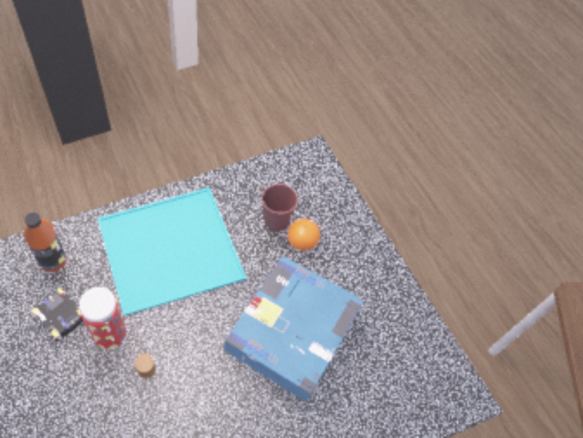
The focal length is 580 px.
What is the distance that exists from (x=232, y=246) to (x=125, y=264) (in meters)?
0.241

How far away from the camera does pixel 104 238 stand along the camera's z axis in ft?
4.107

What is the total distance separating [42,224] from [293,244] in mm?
532

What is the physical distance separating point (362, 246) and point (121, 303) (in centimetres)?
54.5

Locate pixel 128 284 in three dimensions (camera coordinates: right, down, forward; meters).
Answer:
(-0.348, 0.142, 1.205)

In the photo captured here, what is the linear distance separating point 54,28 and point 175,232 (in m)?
1.020

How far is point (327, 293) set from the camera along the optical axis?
1187 millimetres

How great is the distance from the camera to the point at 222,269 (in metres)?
1.252

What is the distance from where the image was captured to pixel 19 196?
2128mm

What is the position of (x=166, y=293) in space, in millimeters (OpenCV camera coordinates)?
(-264, 159, 1205)

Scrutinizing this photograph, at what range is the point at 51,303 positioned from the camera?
113.4 cm

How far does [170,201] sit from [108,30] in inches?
67.20

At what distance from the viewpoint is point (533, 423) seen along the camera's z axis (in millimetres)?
1897

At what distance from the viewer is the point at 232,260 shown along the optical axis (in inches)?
49.89

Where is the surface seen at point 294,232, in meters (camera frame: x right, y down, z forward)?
(0.007, 0.030, 1.261)

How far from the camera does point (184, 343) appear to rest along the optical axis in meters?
1.153

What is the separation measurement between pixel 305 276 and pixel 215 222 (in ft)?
0.838

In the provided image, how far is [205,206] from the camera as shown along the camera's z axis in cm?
133.6
